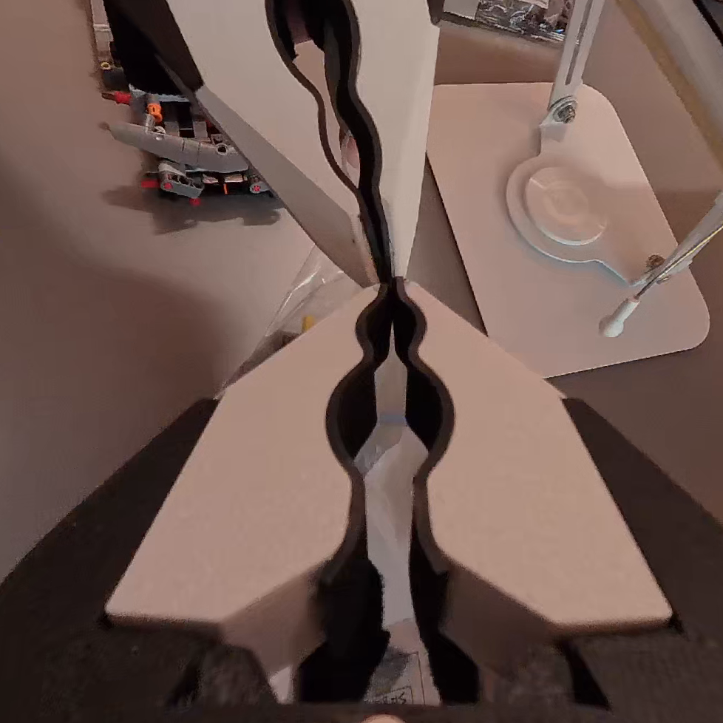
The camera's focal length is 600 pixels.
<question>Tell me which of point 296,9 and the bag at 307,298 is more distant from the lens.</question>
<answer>the bag at 307,298</answer>
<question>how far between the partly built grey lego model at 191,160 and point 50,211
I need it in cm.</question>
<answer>about 8.3cm</answer>
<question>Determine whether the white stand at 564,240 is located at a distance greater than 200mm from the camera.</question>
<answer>yes</answer>
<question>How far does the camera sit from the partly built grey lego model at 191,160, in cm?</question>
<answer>about 32.9cm</answer>
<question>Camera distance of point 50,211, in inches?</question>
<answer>about 13.2in</answer>
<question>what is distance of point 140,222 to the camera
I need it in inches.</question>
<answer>about 13.5in</answer>
